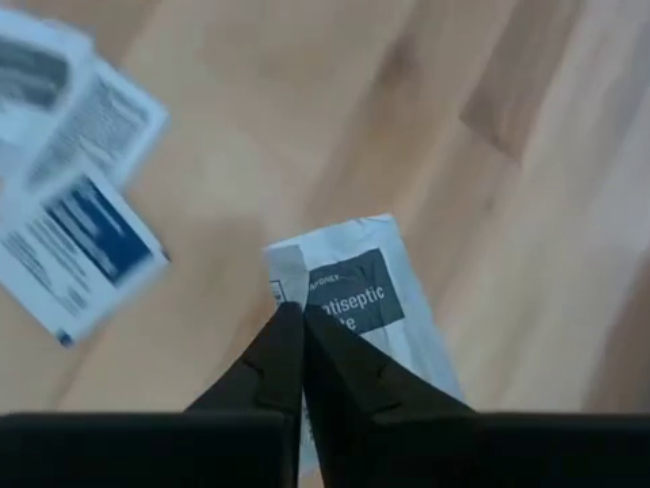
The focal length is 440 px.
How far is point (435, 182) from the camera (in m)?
0.19
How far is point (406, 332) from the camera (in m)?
0.11
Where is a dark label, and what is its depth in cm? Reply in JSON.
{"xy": [354, 292], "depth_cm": 11.2}
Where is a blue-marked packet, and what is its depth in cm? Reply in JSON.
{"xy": [73, 255], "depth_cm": 15.4}
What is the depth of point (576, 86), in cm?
21.2
